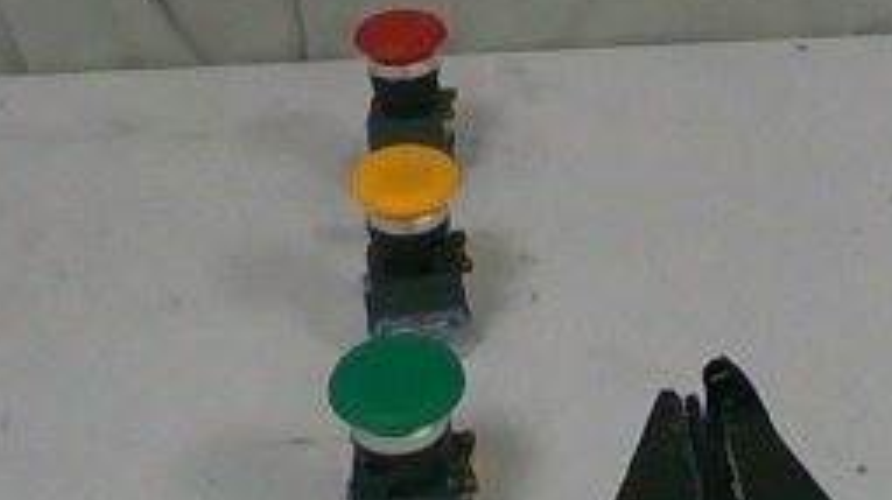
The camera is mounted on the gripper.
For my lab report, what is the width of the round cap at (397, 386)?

The round cap at (397, 386) measures 0.037 metres across.

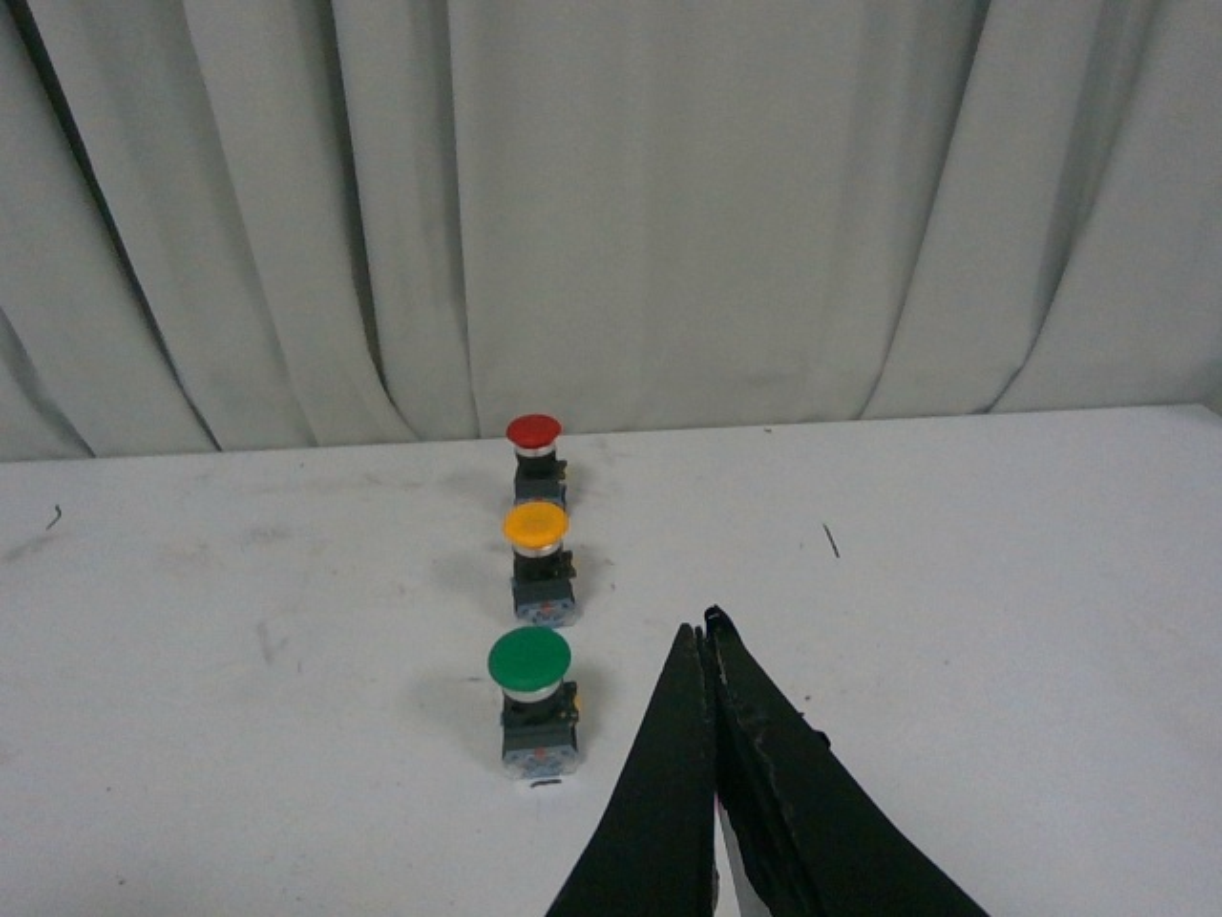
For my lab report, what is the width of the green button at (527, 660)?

The green button at (527, 660) measures 0.036 metres across.

